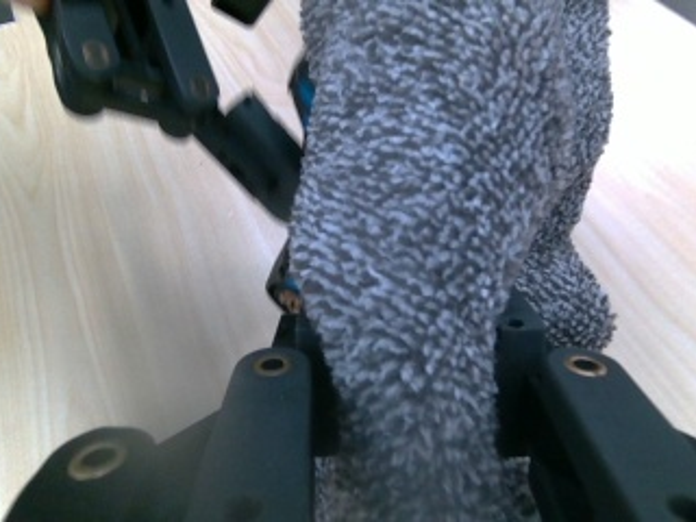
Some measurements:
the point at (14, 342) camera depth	24.8 cm
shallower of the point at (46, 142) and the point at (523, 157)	the point at (523, 157)
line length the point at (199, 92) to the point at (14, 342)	21.0 cm
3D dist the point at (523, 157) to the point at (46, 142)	34.9 cm
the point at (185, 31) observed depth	11.4 cm
